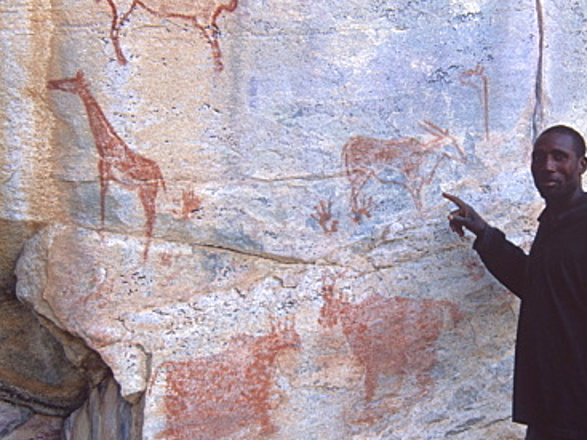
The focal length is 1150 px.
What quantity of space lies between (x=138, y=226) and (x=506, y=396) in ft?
3.86

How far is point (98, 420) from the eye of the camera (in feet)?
11.3

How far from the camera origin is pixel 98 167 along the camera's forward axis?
3.16 metres

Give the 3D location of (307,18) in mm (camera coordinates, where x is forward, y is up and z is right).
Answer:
(3244, 564, 44)

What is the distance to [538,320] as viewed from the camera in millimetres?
2788

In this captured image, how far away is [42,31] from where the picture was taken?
3127 millimetres

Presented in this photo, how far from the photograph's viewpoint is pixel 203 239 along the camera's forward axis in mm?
3202

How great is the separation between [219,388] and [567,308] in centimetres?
101

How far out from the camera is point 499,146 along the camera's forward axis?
340 centimetres

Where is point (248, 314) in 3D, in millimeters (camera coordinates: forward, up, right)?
(3225, -263, -121)

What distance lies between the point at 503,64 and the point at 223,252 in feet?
3.30

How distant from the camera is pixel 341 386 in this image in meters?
3.27

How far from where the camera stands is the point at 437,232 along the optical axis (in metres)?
3.33

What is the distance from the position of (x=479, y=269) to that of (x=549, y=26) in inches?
30.6

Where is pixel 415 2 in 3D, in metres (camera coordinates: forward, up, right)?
(3.33, 0.63, 0.35)

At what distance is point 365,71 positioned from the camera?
3.30 m

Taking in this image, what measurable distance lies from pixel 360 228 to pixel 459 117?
0.45 meters

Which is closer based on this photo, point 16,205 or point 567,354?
point 567,354

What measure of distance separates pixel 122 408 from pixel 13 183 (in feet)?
2.25

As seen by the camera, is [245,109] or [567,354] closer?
[567,354]
